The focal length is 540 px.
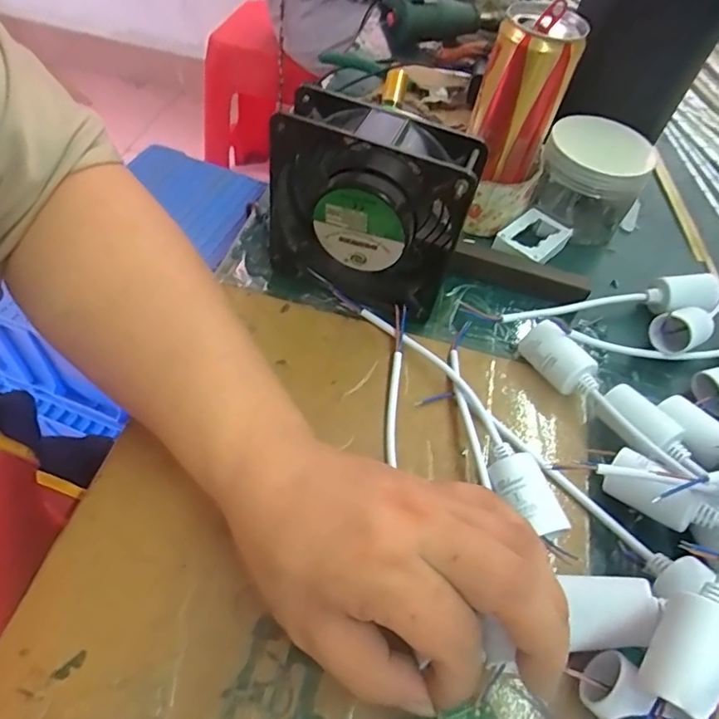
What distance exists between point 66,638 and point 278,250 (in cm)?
25.3

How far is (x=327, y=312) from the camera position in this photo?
367 mm

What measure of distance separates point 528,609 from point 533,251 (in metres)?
0.283

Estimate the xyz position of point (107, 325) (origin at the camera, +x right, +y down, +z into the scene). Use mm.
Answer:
(-126, -17, 268)

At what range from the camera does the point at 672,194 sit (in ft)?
1.565

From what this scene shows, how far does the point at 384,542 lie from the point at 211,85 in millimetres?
1445

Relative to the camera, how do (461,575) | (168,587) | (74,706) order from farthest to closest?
(168,587), (74,706), (461,575)

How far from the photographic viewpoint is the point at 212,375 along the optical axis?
260 millimetres

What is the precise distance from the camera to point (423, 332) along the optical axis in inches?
14.70

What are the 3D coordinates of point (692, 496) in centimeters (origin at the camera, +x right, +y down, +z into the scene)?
(16.9, 6.9, 27.2)

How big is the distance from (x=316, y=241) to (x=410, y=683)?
25.4 centimetres

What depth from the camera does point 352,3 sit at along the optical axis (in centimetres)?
101.8

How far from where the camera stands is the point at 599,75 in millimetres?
847

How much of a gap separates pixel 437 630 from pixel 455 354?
0.197 m

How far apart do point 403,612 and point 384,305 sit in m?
0.221

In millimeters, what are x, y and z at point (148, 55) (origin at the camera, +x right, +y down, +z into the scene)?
(-702, -1011, 1780)

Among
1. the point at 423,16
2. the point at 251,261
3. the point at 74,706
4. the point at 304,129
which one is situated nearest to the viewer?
the point at 74,706

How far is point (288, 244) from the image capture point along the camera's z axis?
1.209 feet

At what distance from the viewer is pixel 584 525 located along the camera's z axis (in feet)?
0.955

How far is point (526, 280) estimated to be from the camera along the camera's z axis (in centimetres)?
39.5

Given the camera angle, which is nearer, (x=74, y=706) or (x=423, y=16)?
(x=74, y=706)

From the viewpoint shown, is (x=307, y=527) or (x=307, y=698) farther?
(x=307, y=698)

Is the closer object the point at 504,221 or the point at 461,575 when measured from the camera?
the point at 461,575
